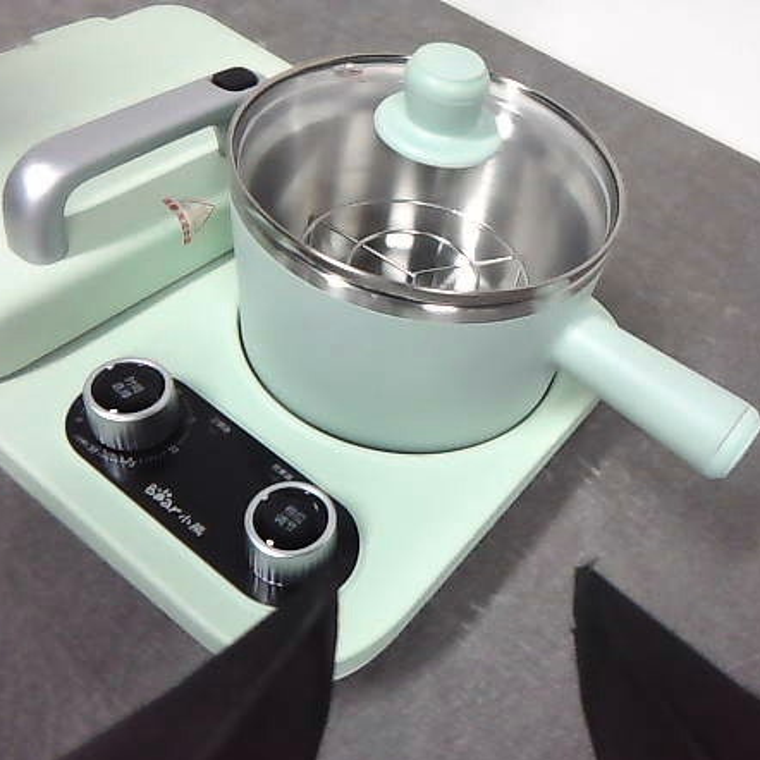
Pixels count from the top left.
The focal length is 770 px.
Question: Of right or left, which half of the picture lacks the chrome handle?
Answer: Right

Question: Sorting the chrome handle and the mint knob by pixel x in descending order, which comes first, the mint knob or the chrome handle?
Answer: The mint knob

